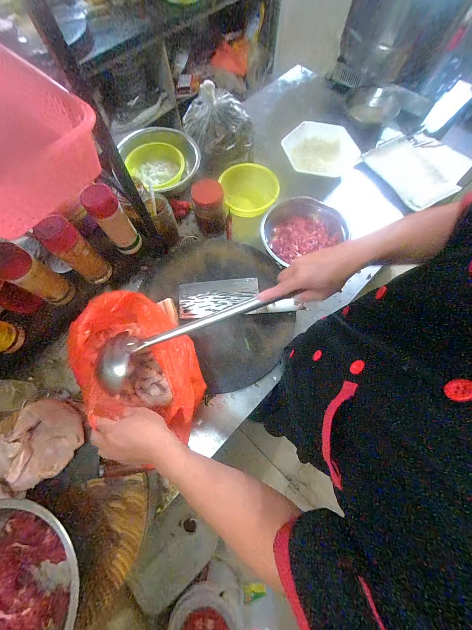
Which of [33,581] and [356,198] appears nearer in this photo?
[33,581]

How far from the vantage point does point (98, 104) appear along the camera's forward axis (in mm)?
1188

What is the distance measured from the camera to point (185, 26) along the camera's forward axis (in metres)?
1.171

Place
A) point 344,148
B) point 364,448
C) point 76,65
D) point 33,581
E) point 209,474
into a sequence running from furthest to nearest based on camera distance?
point 76,65, point 344,148, point 364,448, point 33,581, point 209,474

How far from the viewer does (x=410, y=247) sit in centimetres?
35.6

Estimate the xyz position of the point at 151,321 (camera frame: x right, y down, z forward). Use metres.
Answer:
(-0.173, 0.013, 0.496)

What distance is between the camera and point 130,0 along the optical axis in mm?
1107

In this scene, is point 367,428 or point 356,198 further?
point 356,198

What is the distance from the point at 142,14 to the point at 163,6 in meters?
0.129

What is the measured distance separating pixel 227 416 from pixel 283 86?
111.9cm

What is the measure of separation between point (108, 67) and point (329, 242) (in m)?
1.295

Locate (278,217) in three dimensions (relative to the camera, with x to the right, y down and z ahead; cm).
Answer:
(12.3, -28.3, 70.3)

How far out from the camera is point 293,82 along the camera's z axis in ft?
2.851

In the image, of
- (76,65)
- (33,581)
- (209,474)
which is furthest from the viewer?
(76,65)

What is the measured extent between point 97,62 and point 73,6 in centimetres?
17.7

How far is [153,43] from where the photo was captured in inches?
42.36

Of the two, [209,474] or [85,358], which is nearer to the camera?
[209,474]

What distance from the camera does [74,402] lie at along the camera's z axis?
1.667 feet

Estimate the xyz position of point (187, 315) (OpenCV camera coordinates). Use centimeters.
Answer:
(-12.0, 0.2, 60.2)

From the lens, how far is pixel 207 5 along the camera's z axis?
0.997 meters

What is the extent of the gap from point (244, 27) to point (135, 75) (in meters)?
0.538

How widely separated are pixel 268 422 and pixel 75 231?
22.82 inches

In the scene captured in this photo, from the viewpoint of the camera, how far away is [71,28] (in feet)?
3.222
